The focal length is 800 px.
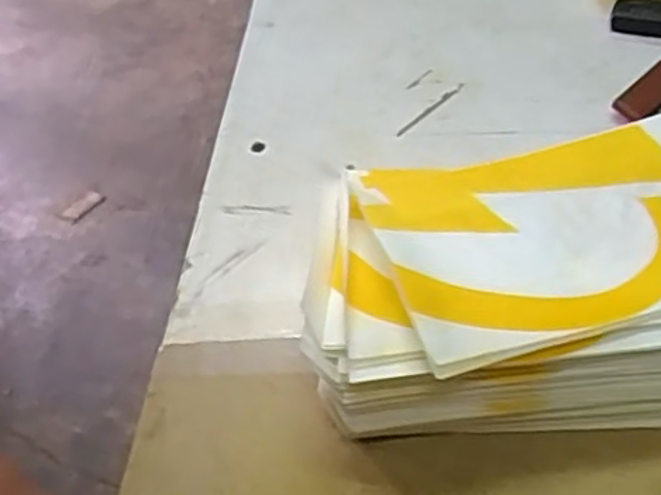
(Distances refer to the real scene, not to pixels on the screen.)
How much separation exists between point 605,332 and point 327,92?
11.76 inches

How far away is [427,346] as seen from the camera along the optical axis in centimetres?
26.9

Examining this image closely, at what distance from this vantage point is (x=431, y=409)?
0.29 m

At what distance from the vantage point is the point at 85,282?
4.725 ft

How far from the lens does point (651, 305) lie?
26.4 cm

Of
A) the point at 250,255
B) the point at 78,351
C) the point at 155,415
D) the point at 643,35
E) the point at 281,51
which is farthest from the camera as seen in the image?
the point at 78,351

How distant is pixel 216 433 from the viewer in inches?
13.33

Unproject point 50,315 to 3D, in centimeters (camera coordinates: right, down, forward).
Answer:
(-48.0, 11.4, 141.6)

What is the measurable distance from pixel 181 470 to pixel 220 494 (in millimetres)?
20

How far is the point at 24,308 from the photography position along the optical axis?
4.727 feet

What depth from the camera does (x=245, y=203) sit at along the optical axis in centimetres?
44.5

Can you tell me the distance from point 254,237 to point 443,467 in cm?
16.8

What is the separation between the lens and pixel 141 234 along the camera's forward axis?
1513 mm

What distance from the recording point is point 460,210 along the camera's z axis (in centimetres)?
33.2

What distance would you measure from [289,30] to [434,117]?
6.70 inches

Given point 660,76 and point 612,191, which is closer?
point 612,191

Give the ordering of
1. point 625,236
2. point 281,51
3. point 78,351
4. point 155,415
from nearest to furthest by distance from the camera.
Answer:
1. point 625,236
2. point 155,415
3. point 281,51
4. point 78,351

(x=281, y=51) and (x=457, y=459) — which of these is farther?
(x=281, y=51)

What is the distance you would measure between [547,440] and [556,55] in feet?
0.89

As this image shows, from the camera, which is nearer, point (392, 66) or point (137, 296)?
point (392, 66)

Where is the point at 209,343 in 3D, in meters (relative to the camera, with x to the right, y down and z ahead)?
(-0.055, 0.044, 0.373)

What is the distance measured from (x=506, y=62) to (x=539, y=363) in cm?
27.3

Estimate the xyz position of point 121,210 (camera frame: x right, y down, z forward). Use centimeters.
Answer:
(-40.3, -7.3, 157.6)
